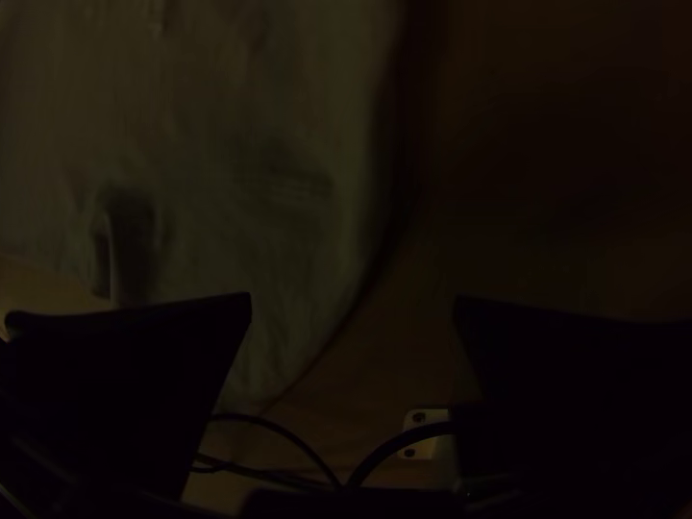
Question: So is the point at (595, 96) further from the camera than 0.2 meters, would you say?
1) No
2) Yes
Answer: 1)

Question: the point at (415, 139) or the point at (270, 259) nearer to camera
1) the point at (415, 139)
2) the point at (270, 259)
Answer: 1)

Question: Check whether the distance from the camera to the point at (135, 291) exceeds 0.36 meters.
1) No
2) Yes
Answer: 1)

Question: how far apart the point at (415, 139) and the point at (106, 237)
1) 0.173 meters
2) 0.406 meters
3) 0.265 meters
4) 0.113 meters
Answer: 1)

